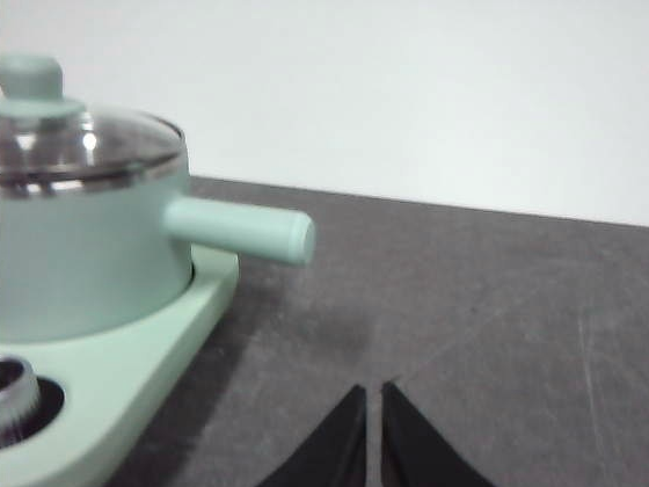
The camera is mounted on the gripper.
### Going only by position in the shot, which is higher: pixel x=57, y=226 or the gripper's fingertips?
pixel x=57, y=226

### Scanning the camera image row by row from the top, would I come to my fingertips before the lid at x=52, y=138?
no

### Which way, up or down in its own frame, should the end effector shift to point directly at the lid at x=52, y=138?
up

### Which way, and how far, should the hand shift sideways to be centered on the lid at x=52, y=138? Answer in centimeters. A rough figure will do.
left by 16 cm

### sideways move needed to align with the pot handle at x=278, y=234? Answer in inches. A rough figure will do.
left by 2 in

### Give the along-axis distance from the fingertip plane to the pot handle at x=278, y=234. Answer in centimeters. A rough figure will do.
about 18 cm

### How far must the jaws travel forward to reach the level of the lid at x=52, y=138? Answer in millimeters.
about 169 mm

